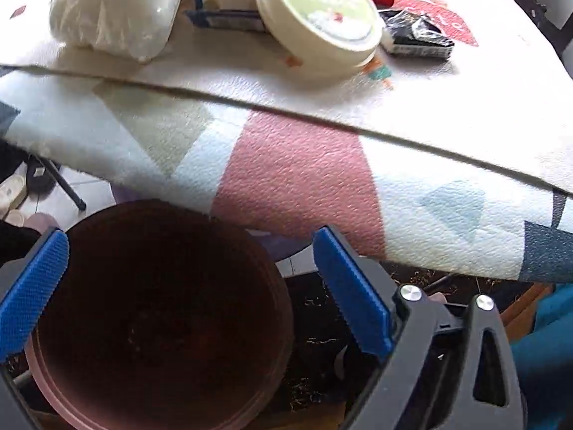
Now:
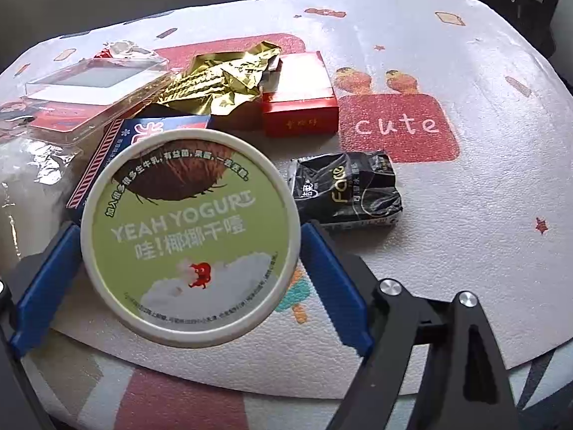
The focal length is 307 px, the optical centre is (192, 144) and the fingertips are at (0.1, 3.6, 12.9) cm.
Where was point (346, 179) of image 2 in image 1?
[408, 22]
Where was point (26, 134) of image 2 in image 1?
out of view
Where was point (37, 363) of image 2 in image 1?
[126, 121]
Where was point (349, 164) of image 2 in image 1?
[408, 17]
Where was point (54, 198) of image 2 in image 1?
out of view
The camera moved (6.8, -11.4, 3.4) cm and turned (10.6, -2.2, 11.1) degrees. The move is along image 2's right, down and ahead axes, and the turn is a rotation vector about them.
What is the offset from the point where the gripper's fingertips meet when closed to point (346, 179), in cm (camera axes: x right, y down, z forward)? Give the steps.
In image 1: (408, 22)
Lens distortion: too large to triangulate
Depth by eye ≈ 15.3 cm
Right of the camera ≈ 8.5 cm
Down from the camera ≈ 1.9 cm
From the fingertips = (right, down, depth) − fingertips = (8.5, 1.9, 15.3) − (0.1, 3.6, 12.9) = (8.4, -1.7, 2.4) cm
Between the fingers? no
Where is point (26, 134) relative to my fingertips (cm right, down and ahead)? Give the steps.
In image 1: out of view, so can't triangulate
Depth by eye ≈ 18.1 cm
Right of the camera ≈ -10.9 cm
Down from the camera ≈ -0.7 cm
From the fingertips = (right, down, depth) − fingertips = (-10.9, -0.7, 18.1) − (0.1, 3.6, 12.9) = (-11.0, -4.3, 5.2) cm
Between the fingers? no
